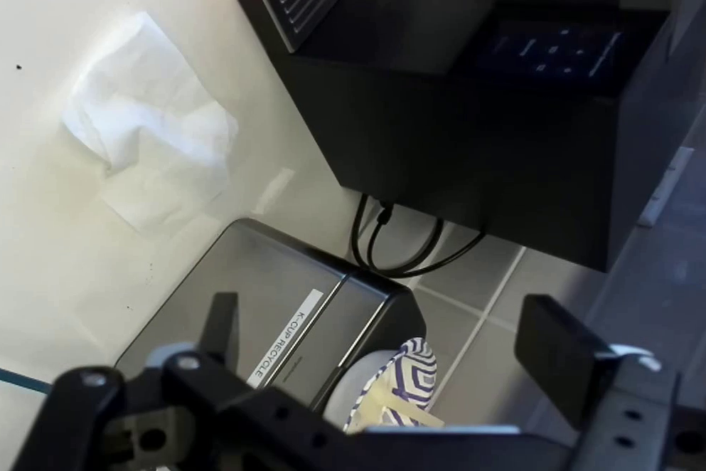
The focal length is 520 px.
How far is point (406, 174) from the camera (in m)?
0.558
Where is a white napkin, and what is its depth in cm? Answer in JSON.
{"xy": [143, 114], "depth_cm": 44.2}
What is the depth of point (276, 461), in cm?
8.3
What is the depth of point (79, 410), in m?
0.098
